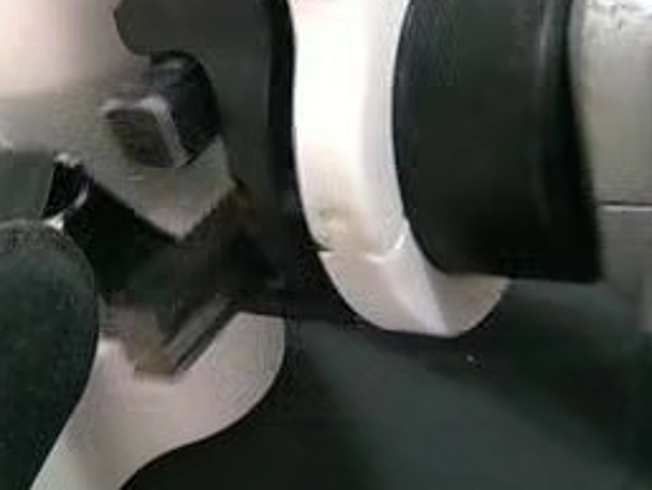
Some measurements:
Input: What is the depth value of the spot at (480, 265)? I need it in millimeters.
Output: About 137 mm.
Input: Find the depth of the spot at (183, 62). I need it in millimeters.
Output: About 144 mm.
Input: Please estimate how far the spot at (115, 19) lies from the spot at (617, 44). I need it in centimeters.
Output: About 7.8 cm.
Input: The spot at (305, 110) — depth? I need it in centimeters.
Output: About 12.6 cm.
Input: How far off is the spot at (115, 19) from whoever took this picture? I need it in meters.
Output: About 0.154 m.
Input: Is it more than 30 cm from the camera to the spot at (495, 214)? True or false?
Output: False.
